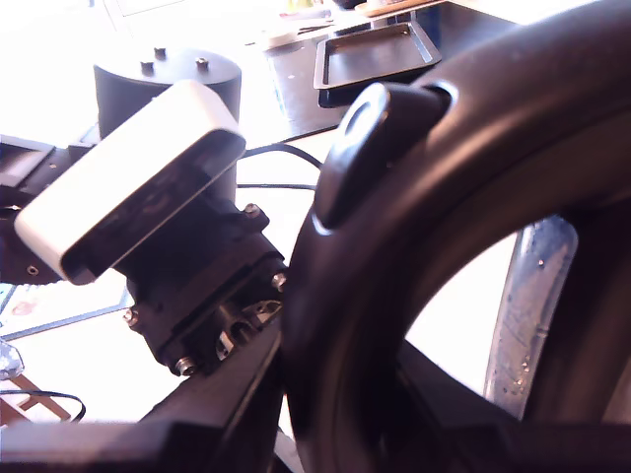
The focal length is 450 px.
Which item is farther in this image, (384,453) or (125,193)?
(125,193)

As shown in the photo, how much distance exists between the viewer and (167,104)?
146mm

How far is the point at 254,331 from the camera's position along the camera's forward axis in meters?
0.18

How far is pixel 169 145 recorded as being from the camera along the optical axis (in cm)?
14.1

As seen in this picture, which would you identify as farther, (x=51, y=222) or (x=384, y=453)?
(x=51, y=222)

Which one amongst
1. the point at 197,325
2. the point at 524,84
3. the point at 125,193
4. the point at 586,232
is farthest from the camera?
the point at 197,325

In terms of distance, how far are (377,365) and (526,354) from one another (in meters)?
0.05

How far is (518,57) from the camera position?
0.07 meters

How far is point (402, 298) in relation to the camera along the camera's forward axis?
8.8 centimetres

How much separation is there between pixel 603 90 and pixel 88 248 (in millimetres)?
142

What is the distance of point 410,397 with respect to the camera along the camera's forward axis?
0.09 m

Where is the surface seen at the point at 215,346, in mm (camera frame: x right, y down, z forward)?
(-43, 45, 182)

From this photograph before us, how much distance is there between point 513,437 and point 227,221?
166 mm

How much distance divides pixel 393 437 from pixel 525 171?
6.5cm

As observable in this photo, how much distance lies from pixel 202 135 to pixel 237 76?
0.07 meters

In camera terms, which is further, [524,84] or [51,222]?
[51,222]

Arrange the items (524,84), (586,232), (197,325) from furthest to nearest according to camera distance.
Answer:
(197,325), (586,232), (524,84)

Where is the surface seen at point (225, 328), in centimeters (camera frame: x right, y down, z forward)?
(-3.8, 3.7, 17.9)

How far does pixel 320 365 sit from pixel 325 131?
0.65 metres

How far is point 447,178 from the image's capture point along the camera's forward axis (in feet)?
0.26

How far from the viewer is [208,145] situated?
0.15 metres

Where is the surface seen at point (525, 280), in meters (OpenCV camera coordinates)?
(0.055, 0.012, 0.121)

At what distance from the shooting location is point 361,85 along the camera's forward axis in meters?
0.83
